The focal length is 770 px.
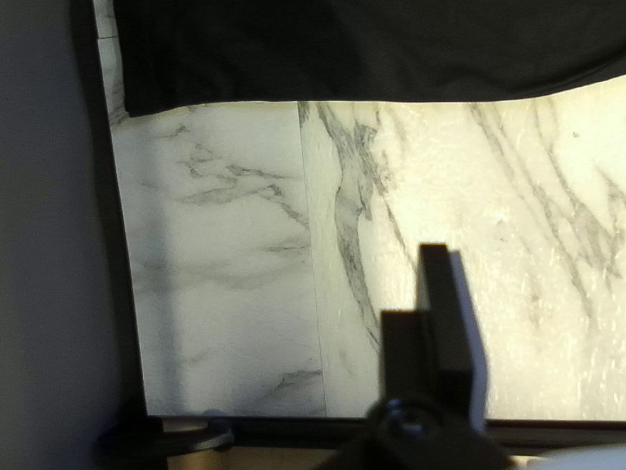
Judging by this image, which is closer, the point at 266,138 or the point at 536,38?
the point at 536,38

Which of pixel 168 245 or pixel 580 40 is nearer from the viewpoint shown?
pixel 580 40

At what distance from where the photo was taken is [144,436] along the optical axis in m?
0.630

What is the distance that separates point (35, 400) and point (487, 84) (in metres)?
0.396

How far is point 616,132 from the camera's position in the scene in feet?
1.696

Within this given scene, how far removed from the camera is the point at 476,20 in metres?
0.532

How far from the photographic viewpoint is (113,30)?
0.606 meters

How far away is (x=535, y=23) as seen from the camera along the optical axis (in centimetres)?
52.1

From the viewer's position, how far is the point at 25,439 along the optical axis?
1.819 feet

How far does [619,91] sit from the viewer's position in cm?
51.2

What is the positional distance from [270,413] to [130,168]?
226 mm

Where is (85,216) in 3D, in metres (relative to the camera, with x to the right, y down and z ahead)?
(-0.181, -0.014, 0.625)

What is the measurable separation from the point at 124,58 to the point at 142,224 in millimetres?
129

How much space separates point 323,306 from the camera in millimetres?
595

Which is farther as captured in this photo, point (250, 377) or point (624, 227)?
point (250, 377)

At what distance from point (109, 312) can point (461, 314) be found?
56.6cm

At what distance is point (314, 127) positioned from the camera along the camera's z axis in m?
0.575

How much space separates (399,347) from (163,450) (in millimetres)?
532

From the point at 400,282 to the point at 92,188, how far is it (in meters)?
0.259

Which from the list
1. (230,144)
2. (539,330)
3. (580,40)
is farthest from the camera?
(230,144)

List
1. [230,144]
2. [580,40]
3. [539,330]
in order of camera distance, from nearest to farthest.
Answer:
1. [580,40]
2. [539,330]
3. [230,144]

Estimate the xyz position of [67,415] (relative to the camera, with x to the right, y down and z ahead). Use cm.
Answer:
(-19.0, 14.0, 59.9)

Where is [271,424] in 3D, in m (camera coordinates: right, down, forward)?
(-0.034, 0.154, 0.619)
